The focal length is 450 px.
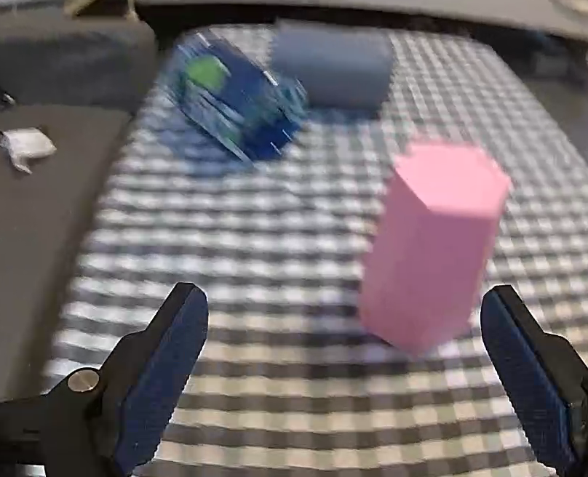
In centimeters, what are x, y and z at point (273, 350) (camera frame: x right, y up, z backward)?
(-1.1, -5.8, -22.8)

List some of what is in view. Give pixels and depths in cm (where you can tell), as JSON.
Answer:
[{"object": "checked tablecloth", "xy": [287, 258], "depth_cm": 27.0}, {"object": "blue water bottle", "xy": [236, 105]}, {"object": "pink hexagonal cup", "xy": [432, 247], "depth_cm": 17.7}, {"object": "grey cylindrical cushion", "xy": [334, 73], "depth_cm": 34.6}]

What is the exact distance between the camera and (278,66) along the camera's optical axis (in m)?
0.347

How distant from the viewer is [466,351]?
22.5 centimetres

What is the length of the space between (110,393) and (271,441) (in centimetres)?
13.6

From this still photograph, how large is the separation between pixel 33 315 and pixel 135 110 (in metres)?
0.452

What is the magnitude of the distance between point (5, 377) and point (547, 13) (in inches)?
69.08

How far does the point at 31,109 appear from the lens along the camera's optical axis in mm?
746

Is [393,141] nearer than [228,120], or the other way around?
[228,120]

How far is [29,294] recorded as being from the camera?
478 millimetres

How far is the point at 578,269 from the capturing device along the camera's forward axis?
26.0 cm

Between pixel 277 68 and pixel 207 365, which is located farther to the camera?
pixel 277 68

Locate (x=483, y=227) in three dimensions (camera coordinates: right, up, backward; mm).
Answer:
(76, 3, -168)

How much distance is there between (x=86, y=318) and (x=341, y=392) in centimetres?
14.5

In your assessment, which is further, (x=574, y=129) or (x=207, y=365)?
(x=574, y=129)

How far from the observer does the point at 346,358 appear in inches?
8.86

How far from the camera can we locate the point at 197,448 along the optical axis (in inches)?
7.48

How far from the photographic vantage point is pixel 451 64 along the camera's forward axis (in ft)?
1.529
